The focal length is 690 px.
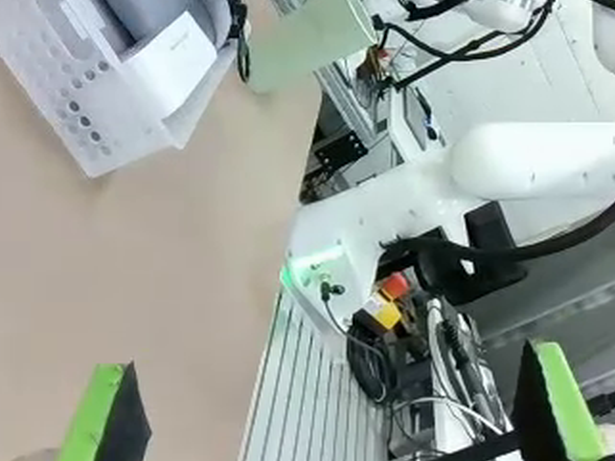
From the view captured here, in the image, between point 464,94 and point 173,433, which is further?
point 464,94

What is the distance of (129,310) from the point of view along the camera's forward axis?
441 mm

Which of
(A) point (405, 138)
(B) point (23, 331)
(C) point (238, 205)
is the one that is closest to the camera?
(B) point (23, 331)

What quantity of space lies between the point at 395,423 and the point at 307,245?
1.184 ft

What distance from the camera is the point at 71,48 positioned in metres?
0.398

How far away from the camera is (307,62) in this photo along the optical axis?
0.818 m

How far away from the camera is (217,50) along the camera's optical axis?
569 millimetres

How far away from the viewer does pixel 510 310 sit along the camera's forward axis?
394.2cm

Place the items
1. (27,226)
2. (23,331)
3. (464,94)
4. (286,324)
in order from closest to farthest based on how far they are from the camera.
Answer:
(23,331) → (27,226) → (286,324) → (464,94)

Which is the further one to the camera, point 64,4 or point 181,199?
point 181,199

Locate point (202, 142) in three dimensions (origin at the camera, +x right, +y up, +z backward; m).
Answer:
(-0.098, 0.082, -0.640)

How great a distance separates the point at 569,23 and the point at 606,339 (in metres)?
1.705

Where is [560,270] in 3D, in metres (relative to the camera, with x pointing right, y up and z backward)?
(1.492, -0.258, -3.929)

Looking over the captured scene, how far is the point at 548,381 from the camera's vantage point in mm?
121

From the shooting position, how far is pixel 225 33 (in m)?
0.575

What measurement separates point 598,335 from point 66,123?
3.633 metres

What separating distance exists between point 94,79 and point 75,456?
33.9cm

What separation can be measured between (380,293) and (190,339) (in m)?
0.759

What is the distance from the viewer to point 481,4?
1.136m

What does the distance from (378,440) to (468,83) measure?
2963mm

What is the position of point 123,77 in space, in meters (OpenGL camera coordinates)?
(-0.111, 0.091, -0.401)

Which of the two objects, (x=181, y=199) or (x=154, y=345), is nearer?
(x=154, y=345)

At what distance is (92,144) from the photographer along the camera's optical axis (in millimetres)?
438
